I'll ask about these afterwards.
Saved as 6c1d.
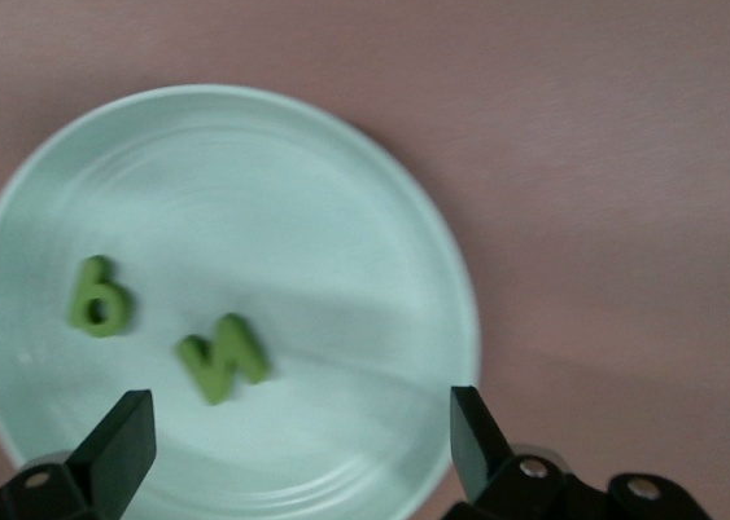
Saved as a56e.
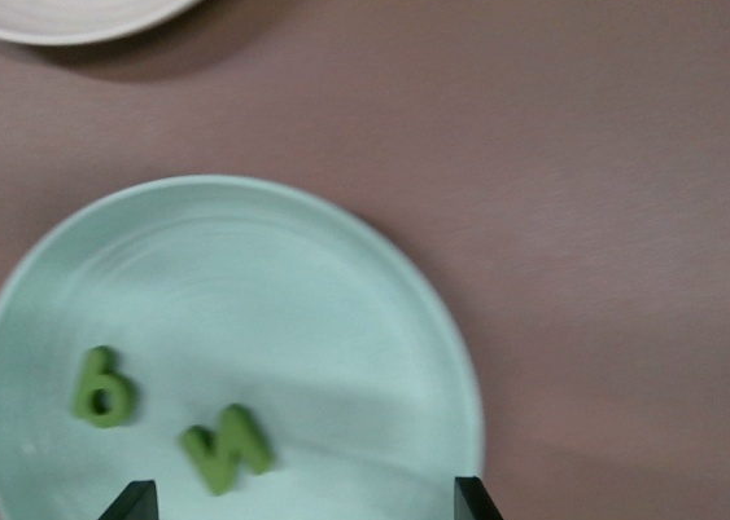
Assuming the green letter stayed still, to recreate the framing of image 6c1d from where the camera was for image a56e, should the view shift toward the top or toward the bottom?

Toward the bottom

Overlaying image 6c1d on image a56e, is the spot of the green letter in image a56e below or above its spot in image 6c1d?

Below

